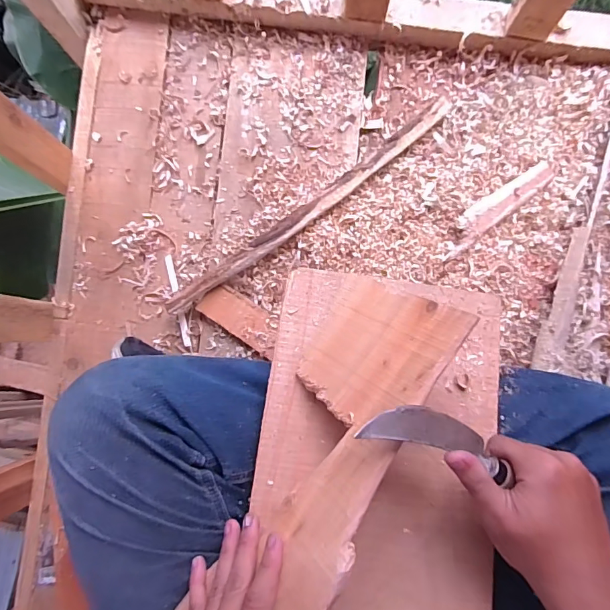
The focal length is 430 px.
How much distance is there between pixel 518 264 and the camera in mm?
540

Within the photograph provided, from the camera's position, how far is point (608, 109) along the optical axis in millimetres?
548

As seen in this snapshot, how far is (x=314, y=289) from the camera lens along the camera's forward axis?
1.276ft

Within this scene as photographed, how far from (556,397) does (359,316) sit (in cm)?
19.7

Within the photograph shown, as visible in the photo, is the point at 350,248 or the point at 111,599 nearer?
the point at 111,599

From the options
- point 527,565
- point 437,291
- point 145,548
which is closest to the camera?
point 527,565

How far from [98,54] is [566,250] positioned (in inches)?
25.69

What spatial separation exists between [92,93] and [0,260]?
21.35 inches

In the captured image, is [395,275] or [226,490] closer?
[226,490]

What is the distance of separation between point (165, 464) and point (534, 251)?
0.487 meters

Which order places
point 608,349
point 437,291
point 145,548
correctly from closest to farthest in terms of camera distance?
point 145,548
point 437,291
point 608,349

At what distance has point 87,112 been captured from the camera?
561 mm

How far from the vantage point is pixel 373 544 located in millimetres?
344

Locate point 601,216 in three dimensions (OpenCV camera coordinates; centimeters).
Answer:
(37.0, -11.1, 54.0)

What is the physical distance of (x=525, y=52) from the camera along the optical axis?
1.812 ft

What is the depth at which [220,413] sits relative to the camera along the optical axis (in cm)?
36.8

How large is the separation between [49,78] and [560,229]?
4.652 feet

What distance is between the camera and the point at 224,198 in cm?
56.2

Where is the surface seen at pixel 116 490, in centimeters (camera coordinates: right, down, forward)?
(-14.3, 14.1, 32.8)

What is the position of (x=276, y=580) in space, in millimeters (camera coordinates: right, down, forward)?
(-19, 185, 289)

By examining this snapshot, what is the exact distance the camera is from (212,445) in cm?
35.0

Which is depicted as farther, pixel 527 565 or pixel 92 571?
pixel 92 571

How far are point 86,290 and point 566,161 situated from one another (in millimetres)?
635
